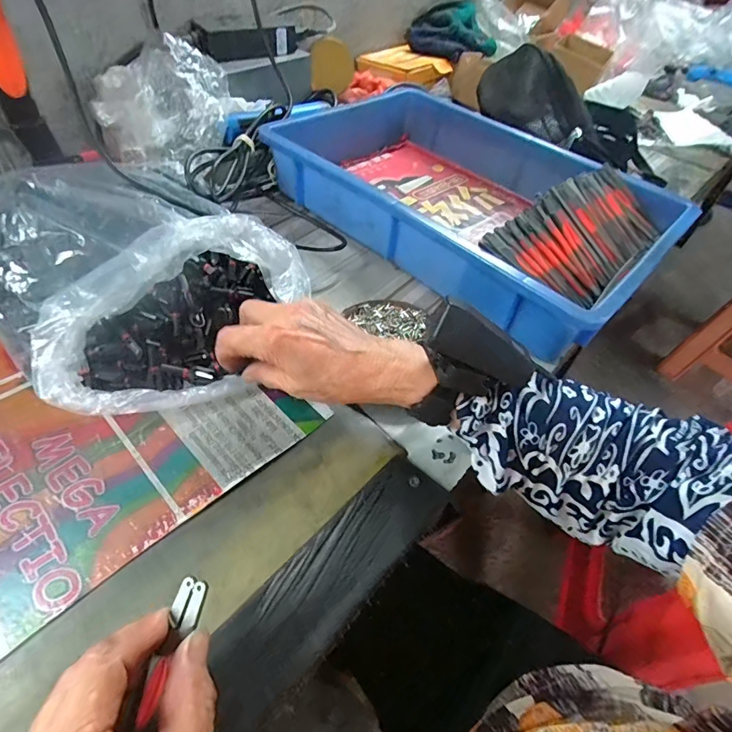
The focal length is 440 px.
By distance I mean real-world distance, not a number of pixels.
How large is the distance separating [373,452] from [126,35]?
1.963 ft

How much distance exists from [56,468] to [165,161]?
36.9 centimetres

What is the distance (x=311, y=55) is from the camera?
26.02 inches

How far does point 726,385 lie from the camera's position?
4.293ft

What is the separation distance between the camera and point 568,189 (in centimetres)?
44.7

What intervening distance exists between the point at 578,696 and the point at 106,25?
83.3 cm

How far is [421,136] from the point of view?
0.682 m

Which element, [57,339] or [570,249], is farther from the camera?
[570,249]

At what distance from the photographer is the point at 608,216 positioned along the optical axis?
46.5 centimetres

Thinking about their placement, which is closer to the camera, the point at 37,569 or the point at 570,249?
the point at 37,569

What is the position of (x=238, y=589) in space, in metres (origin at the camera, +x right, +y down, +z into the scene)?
(-0.077, 0.135, 0.266)

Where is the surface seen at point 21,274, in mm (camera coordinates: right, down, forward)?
(-266, -71, 339)

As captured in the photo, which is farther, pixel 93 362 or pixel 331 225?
pixel 331 225

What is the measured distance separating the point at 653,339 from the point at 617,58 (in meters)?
0.891

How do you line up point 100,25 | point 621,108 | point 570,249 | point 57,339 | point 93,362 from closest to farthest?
point 57,339, point 93,362, point 570,249, point 100,25, point 621,108

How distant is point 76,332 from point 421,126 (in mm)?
580

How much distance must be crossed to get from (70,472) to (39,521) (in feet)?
0.112

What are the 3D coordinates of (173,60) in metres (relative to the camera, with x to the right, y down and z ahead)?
(-0.212, -0.336, 0.482)

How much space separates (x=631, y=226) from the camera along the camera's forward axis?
0.492 m

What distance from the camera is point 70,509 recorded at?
28.7 cm

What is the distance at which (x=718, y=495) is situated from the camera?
0.239m

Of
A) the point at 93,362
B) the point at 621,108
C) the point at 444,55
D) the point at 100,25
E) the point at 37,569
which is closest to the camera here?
the point at 37,569

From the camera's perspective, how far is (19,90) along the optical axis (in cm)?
45.1
